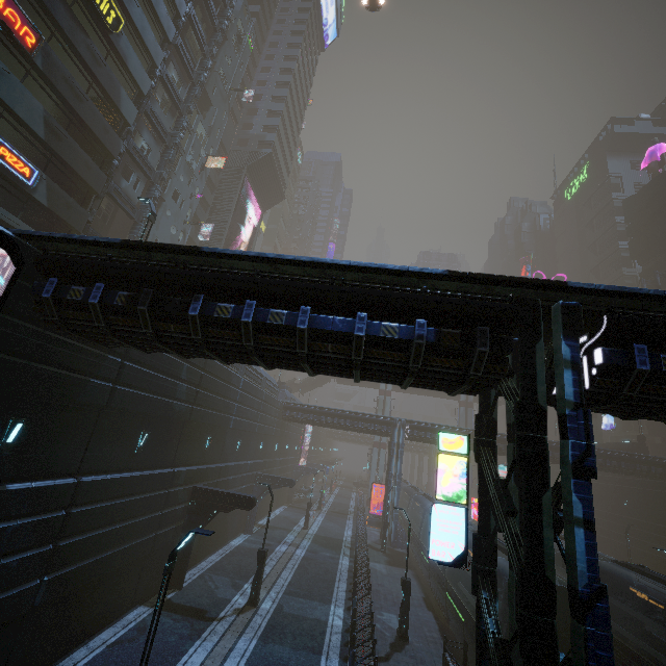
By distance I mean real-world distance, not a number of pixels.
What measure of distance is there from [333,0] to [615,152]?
66.6m

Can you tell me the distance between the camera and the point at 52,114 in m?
18.5

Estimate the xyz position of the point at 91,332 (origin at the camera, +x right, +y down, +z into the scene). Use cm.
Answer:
(-683, -1, 940)

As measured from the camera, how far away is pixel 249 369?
1047 inches

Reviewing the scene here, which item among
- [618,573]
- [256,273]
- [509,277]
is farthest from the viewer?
[618,573]

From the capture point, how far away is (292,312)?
7.91 meters

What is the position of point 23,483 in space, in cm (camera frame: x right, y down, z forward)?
(-864, 420, 930)

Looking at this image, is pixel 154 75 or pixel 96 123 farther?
pixel 154 75

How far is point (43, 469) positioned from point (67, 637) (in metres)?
6.72

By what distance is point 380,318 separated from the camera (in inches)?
314

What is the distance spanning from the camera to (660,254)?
51.7 m

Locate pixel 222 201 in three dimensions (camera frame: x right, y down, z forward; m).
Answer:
(-14.65, -17.41, 44.03)

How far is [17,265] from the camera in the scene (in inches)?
309

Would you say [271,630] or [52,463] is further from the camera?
[271,630]

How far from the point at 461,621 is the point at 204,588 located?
13.2m

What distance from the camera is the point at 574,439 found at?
6.51 meters

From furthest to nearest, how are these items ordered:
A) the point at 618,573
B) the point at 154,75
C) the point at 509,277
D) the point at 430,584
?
the point at 154,75 → the point at 430,584 → the point at 618,573 → the point at 509,277

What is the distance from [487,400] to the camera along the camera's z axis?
9.37 m

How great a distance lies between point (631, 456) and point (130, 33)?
55043mm

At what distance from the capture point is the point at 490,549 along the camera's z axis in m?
7.87

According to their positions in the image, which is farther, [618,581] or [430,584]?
[430,584]

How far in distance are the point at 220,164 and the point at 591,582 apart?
2023 inches

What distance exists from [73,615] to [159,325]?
11718mm
